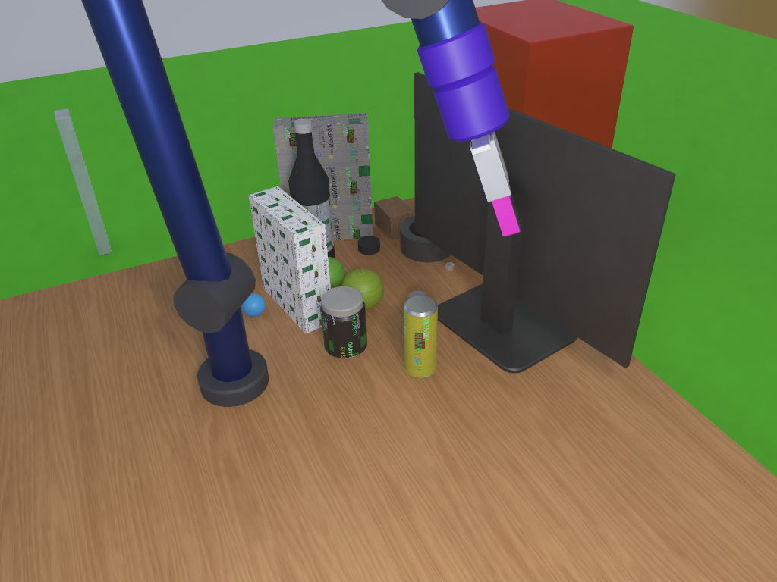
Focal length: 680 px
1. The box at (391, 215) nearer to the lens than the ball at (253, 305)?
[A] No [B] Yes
[A] No
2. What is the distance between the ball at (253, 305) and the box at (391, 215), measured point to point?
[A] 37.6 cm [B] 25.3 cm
[A] 37.6 cm
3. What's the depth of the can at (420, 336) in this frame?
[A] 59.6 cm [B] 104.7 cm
[B] 104.7 cm
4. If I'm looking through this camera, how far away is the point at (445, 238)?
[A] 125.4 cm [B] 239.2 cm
[A] 125.4 cm
